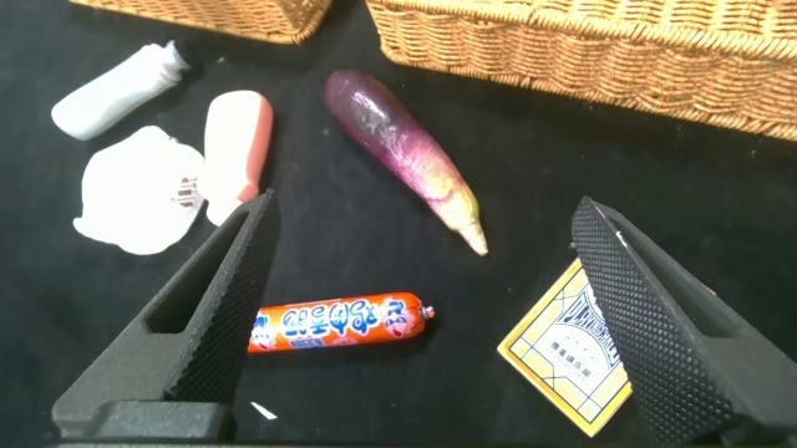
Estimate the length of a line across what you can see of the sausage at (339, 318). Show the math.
Real size ≈ 2.8 cm
Edges: (337, 299), (343, 346)
Size in pixels = sqrt((343 - 337)^2 + (346 - 299)^2) = 47 px
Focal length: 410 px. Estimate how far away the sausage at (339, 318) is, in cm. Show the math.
Distance from the camera = focal length * real size / size in pixels = 410 * 2.8 / 47 = 24.4 cm
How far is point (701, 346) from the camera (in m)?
0.071
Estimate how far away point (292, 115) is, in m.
0.340
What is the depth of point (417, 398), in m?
0.239
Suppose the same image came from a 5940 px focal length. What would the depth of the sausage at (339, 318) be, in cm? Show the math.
Distance from the camera = focal length * real size / size in pixels = 5940 * 2.8 / 47 = 353.9 cm
